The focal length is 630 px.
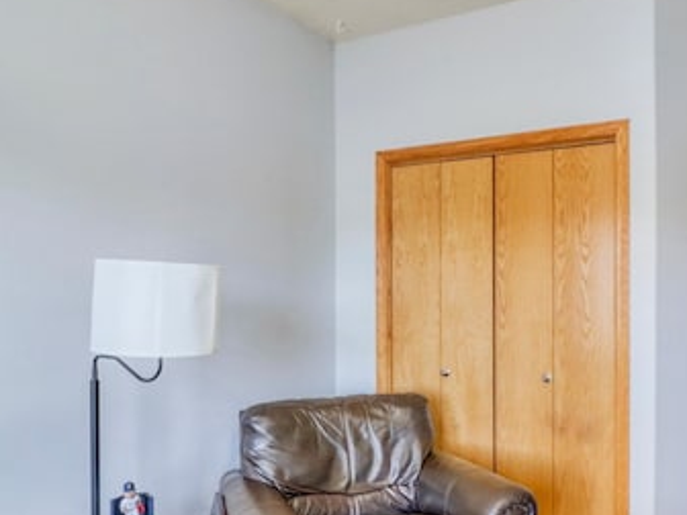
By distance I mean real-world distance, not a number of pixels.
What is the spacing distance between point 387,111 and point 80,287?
5.76ft

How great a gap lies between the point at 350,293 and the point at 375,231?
36 centimetres

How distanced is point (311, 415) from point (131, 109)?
1354 mm

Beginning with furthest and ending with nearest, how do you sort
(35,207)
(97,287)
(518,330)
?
(518,330), (35,207), (97,287)

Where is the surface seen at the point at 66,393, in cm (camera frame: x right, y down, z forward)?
(-90, 47, 227)

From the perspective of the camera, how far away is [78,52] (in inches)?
94.7

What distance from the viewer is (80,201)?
2.38m

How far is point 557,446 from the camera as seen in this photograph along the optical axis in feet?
9.01

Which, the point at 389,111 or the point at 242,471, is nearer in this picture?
the point at 242,471

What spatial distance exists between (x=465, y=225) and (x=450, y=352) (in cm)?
64

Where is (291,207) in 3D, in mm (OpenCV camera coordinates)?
(-234, -240, 3235)

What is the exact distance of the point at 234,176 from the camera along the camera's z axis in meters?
2.94

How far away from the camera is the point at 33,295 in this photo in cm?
222

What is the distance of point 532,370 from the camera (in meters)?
2.84

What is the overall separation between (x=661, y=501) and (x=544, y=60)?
2052mm

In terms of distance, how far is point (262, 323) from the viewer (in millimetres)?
3050

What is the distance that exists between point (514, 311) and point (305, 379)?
113 cm

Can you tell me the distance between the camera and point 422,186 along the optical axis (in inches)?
128

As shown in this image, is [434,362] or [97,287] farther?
[434,362]

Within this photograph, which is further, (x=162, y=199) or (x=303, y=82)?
(x=303, y=82)

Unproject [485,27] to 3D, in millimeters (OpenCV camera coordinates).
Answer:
(705, -1112, 3061)

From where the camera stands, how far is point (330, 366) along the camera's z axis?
3433mm

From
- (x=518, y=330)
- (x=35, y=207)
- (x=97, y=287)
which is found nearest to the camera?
(x=97, y=287)
